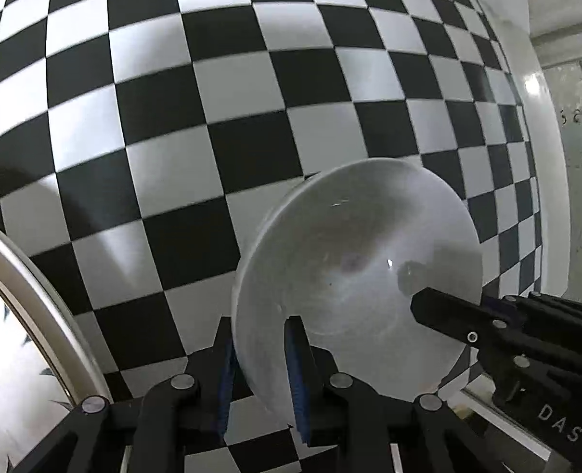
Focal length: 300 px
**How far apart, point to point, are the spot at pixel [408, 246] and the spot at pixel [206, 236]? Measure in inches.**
About 3.9 inches, straight-line.

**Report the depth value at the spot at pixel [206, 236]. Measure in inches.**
Its depth is about 5.6 inches.

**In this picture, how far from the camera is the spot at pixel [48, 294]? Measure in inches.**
Somewhere near 3.2 inches.

